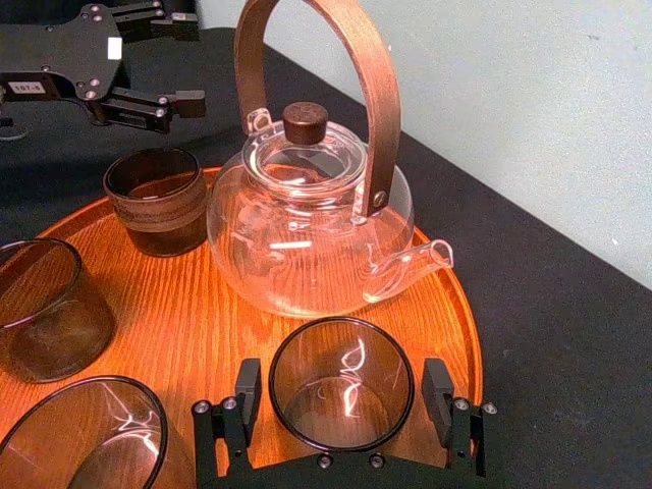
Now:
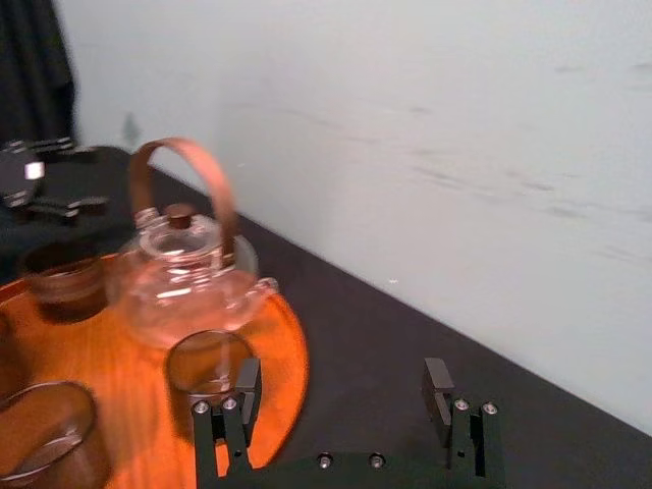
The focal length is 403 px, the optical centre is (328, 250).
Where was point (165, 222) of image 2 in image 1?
[283, 131]
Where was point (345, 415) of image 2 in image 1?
[539, 471]
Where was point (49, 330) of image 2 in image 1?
[142, 263]
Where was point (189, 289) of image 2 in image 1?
[313, 242]
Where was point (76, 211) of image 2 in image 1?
[168, 109]
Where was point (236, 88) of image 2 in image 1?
out of view
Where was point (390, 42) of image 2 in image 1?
out of view
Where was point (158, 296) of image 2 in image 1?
[269, 247]
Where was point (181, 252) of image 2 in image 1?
[304, 181]
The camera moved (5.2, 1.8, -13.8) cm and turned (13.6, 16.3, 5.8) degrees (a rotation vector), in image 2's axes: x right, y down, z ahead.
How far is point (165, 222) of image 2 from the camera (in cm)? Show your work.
Match in image 1: (283, 131)
Lens distortion: small
Corrected for the turn = (283, 131) rotated by (-13.6, -16.3, -5.8) degrees = (156, 236)
Parallax in y = 236 - 222 = 14 px
Pixels from centre = 236 - 250 = -14 px
Depth = (focal length * move down - pixels from centre * move ahead) / parallax = (403 * 1.8 - (-14) * (-13.8)) / 14 = (725.4 - 193.2) / 14 = 532.2 / 14 = 38.0 cm
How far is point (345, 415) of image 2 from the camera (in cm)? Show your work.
Match in image 1: (539, 471)
Lens distortion: small
Corrected for the turn = (539, 471) rotated by (-13.6, -16.3, -5.8) degrees = (456, 560)
Parallax in y = 560 - 415 = 145 px
Pixels from centre = 560 - 250 = 310 px
Depth = (focal length * move down - pixels from centre * move ahead) / parallax = (403 * 1.8 - 310 * (-13.8)) / 145 = (725.4 - (-4278)) / 145 = 5003.4 / 145 = 34.5 cm
